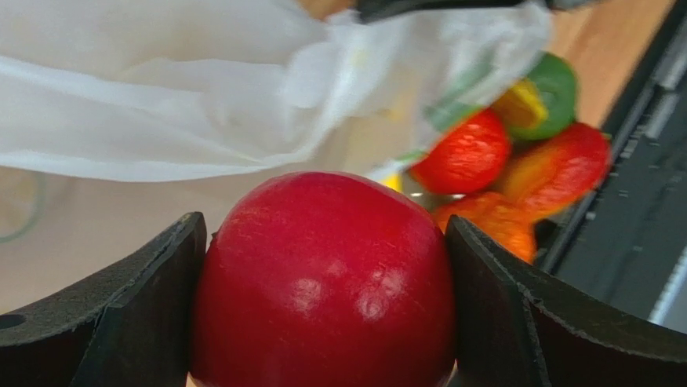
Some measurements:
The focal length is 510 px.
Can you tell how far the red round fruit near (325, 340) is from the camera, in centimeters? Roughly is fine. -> 11 centimeters
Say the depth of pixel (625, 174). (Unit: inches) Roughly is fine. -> 20 inches
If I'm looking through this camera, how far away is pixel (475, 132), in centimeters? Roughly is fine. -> 38 centimeters
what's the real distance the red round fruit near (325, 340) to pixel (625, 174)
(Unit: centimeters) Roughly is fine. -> 49 centimeters
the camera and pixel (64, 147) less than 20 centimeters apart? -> no
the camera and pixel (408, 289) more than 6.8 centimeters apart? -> yes
